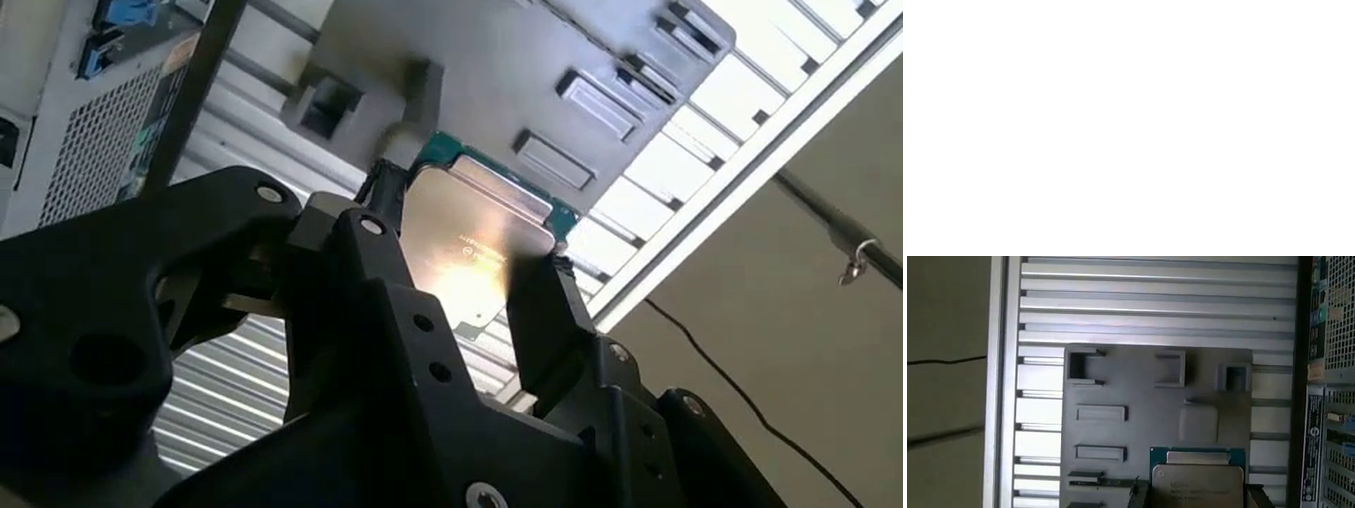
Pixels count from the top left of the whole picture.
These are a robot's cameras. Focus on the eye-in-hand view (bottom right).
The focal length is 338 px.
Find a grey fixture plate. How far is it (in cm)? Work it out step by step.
Pixel: (1144, 433)
Edges: (1062, 431), (1250, 436)
Size in the image = sqrt((1250 - 1062)**2 + (436 - 431)**2) = 188 px
Real size ~ 21.7 cm
Depth = focal length * real size / size in the image = 338 * 21.7 / 188 = 39.0 cm
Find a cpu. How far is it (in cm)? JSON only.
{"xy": [1196, 505], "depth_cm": 15.6}
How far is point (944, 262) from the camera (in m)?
1.224
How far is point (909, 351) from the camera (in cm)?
122.5
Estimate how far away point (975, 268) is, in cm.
122.2
